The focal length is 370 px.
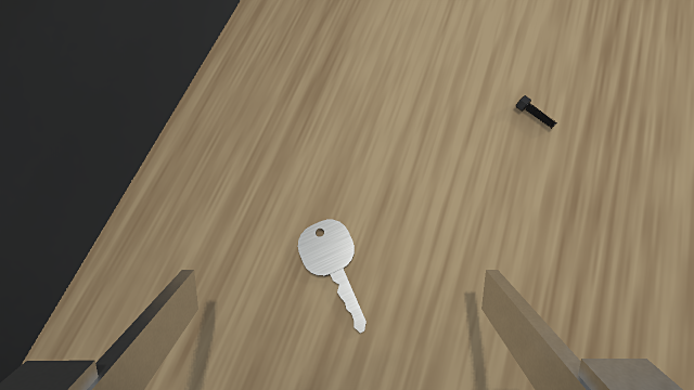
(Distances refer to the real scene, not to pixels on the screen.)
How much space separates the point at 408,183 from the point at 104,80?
275 mm

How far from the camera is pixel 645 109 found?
17.6 centimetres

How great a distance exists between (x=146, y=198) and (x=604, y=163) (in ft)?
0.712

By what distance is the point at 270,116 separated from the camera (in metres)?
0.195

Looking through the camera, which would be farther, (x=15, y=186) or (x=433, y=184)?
(x=15, y=186)

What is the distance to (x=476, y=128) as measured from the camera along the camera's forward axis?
7.11 inches

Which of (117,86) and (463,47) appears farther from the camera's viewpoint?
(117,86)

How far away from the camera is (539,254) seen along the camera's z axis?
0.156m

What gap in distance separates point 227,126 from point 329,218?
0.076 meters

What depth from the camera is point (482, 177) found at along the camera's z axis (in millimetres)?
171

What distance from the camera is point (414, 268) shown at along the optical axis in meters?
0.159

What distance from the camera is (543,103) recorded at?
182mm

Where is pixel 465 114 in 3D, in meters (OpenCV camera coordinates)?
(0.059, -0.040, 0.184)

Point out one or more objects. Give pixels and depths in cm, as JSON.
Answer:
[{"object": "bolt", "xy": [535, 112], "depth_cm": 17.6}, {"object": "key", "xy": [332, 260], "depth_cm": 16.1}]

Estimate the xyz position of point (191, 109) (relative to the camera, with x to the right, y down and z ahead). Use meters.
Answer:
(-0.084, -0.046, 0.201)

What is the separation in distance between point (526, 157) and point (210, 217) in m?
0.151

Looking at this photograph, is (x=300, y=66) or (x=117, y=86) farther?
(x=117, y=86)

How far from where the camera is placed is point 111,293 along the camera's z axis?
0.168 metres
